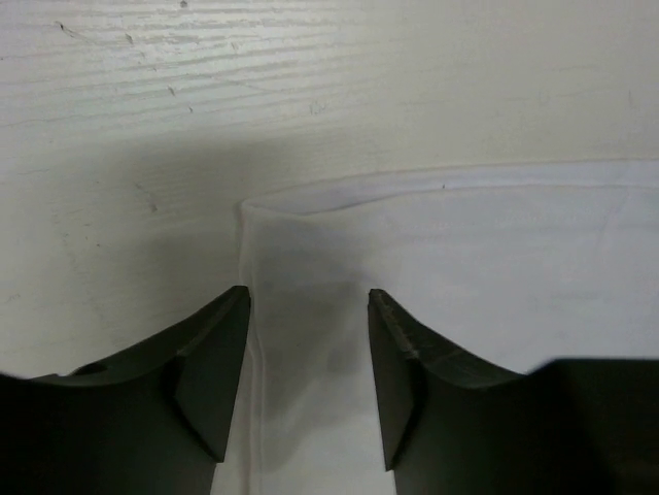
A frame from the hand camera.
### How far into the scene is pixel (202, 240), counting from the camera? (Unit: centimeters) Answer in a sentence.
The camera is 15.1 cm from pixel (202, 240).

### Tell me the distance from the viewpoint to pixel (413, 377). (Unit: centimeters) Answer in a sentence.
I'd say 7.4 cm.

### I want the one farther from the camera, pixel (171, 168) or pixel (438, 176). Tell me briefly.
Pixel (438, 176).

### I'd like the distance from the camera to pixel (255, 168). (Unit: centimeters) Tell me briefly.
14.8 cm from the camera.

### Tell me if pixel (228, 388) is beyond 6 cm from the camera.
Yes.

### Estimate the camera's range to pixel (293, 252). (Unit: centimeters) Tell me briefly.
16.1 cm.

